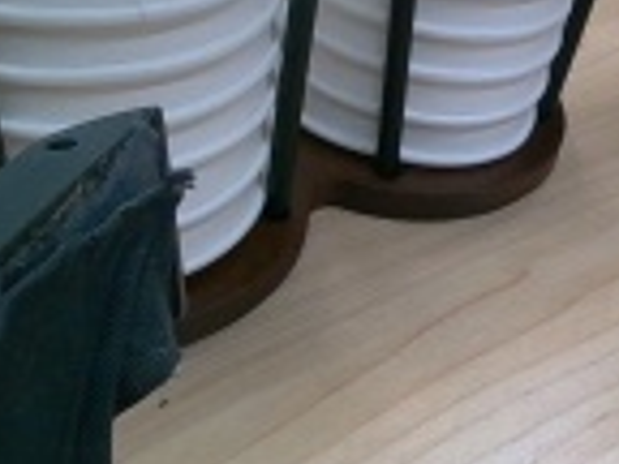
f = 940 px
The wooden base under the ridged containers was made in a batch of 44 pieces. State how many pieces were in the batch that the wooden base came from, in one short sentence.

The wooden base came from a batch of 44 pieces.

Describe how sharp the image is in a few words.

Blurry and low resolution.

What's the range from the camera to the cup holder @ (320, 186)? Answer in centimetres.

26.8 centimetres

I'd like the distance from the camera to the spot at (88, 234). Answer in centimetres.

8.4 centimetres

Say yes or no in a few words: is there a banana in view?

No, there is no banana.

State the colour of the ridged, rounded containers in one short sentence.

The ridged containers are white.

